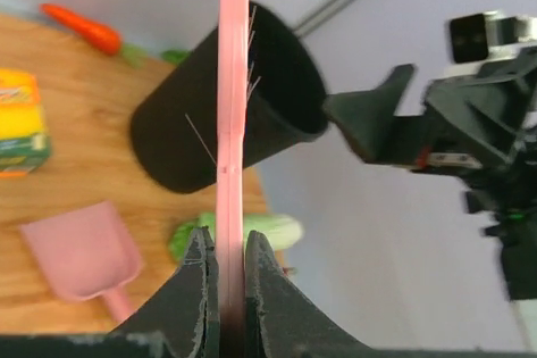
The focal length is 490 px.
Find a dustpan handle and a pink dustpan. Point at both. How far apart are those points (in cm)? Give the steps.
Dustpan handle: pixel (117, 300), depth: about 64.6 cm
Pink dustpan: pixel (80, 241), depth: about 67.6 cm
Offset across the image: about 9.5 cm
Depth offset = 67.6 - 64.6 = 3.0 cm
Straight-line distance = sqrt(offset across the image^2 + depth offset^2) = sqrt(9.5^2 + 3.0^2) = 10.0 cm
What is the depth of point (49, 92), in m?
0.745
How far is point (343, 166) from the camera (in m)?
0.996
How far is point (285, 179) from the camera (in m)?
1.091
